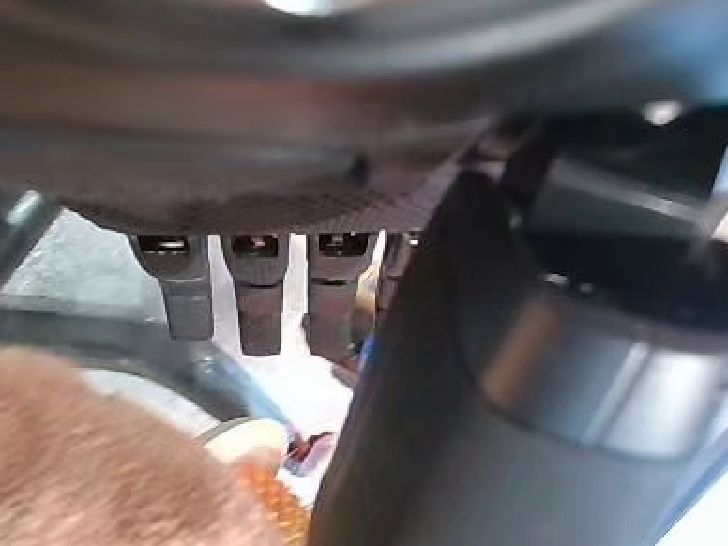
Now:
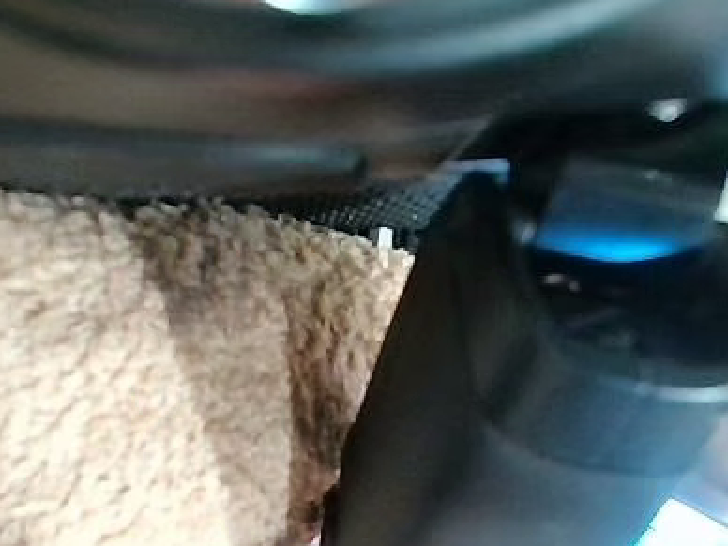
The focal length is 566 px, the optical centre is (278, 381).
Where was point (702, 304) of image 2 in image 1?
on the gripper
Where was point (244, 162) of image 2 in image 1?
on the gripper
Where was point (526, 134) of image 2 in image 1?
on the gripper
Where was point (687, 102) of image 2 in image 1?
on the gripper
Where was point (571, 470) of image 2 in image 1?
moved
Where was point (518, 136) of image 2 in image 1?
on the gripper
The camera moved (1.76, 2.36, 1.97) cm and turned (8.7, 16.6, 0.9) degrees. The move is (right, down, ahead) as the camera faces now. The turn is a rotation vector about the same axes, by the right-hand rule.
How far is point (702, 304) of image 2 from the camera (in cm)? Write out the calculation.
Same point in image 1: it moves with the camera, so can't triangulate
Depth by eye: about 5.4 cm
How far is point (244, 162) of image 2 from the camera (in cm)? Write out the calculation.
Same point in image 1: it moves with the camera, so can't triangulate
Depth by eye: about 5.9 cm
